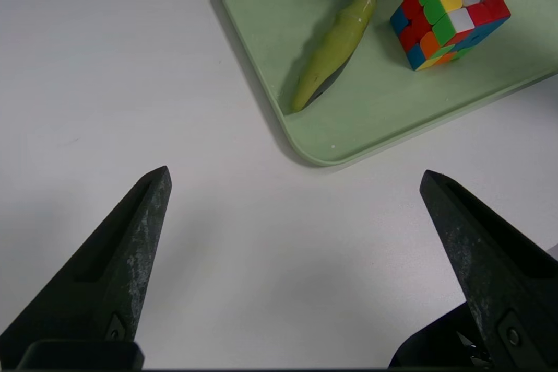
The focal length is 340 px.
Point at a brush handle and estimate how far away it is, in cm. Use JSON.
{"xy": [331, 50], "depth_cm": 25.8}
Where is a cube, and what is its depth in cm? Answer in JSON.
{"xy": [449, 28], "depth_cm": 25.1}
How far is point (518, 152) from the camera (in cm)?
30.8
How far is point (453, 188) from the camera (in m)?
0.11
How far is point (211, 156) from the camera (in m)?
0.26
